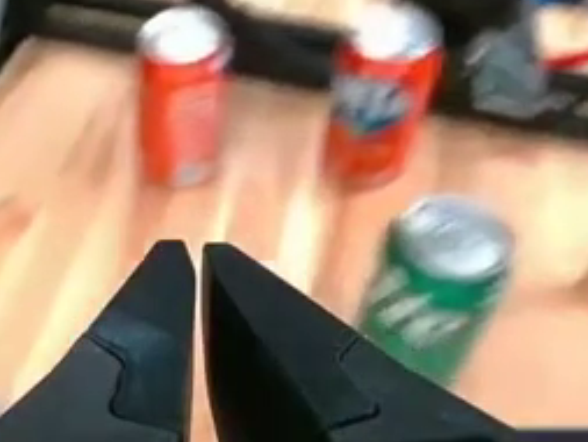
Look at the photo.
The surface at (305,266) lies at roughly 532 mm from the camera.
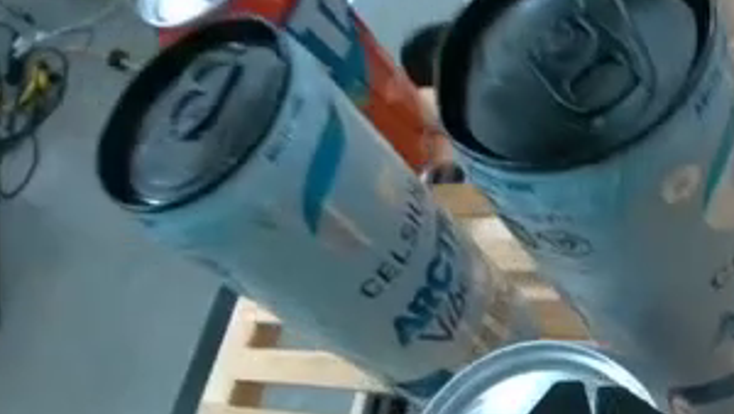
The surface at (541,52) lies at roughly 145 mm from the camera.
